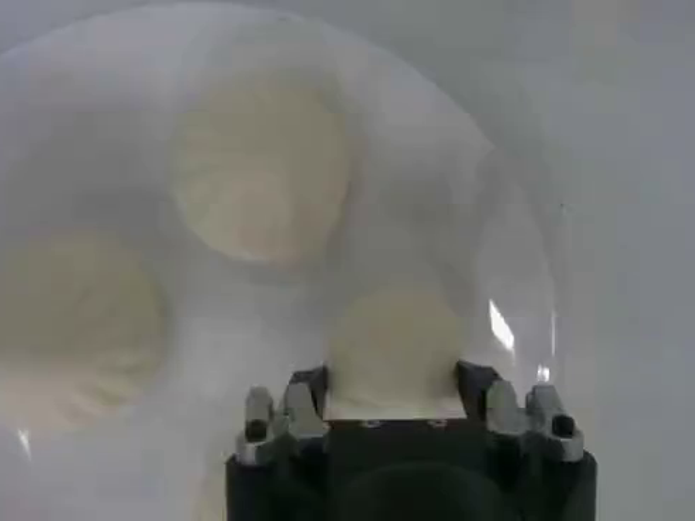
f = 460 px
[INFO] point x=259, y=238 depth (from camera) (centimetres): 21.5
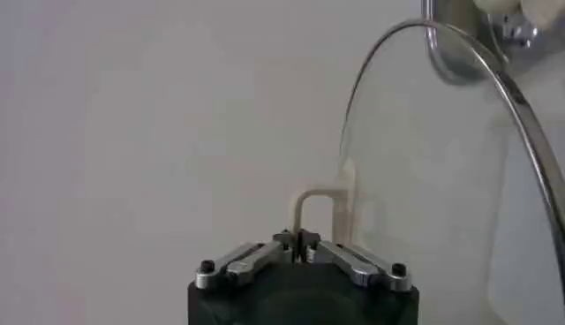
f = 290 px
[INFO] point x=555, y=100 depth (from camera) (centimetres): 19.1
